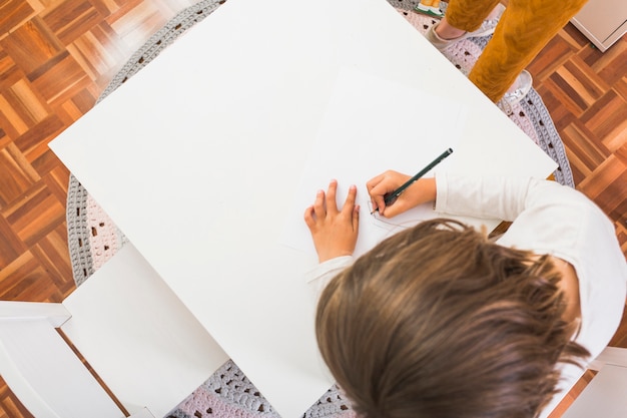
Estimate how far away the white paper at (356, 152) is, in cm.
78.4
